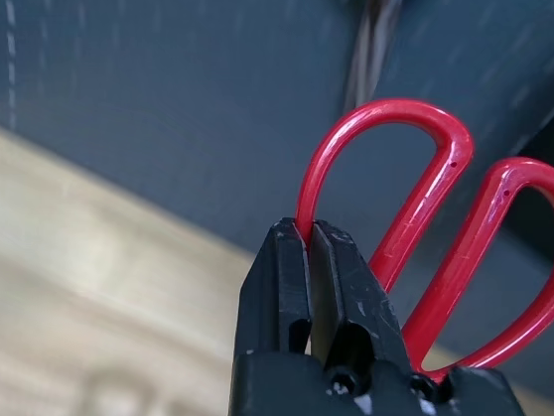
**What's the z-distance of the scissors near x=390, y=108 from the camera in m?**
0.111

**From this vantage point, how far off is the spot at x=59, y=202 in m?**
0.326

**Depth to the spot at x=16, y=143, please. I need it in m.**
0.332

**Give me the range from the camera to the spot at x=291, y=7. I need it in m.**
0.227

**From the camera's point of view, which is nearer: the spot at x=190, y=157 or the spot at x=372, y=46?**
spot at x=372, y=46

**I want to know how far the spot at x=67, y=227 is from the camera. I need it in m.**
0.312

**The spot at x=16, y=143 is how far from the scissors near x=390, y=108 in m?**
0.338

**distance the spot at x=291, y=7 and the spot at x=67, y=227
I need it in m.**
0.237

